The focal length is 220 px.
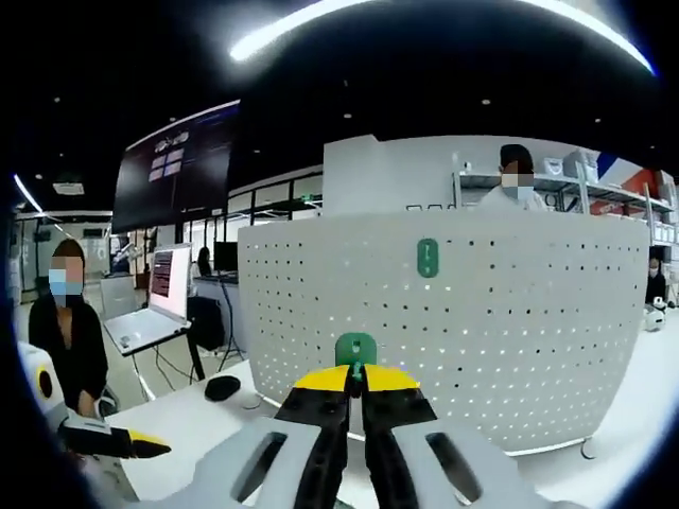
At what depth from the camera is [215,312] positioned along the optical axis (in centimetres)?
210.4

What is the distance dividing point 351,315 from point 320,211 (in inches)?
109.31

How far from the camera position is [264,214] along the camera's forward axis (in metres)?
4.270

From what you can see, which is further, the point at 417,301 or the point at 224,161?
the point at 224,161

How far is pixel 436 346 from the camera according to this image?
0.245m

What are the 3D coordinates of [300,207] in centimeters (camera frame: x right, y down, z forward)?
(-94.0, -97.0, 392.2)

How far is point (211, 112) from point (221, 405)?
2.531 feet

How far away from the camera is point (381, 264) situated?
0.892ft

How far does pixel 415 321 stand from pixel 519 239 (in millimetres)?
157

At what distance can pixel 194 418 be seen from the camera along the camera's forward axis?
0.282 m

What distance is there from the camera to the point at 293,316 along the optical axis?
340 millimetres

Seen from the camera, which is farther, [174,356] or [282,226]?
[174,356]

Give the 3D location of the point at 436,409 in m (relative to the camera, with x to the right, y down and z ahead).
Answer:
(0.116, 0.206, 0.244)

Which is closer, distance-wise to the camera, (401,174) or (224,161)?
(224,161)

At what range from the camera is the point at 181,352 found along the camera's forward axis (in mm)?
1874

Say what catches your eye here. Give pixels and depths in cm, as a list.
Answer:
- green hook assembly (355, 350): 12.5 cm
- mounted hook (425, 256): 24.7 cm

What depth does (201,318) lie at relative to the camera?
206.4 cm

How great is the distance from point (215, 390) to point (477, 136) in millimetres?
3214
